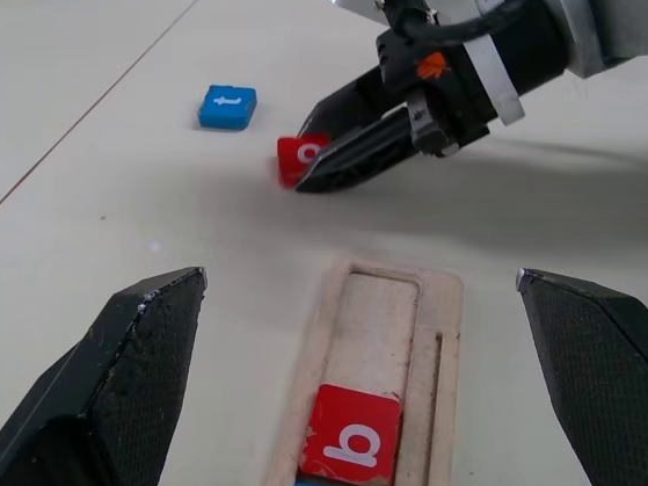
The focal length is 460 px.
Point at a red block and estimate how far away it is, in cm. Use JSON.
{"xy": [350, 447], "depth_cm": 15.3}
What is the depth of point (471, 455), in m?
0.160
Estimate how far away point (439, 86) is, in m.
0.200
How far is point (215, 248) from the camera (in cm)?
22.1
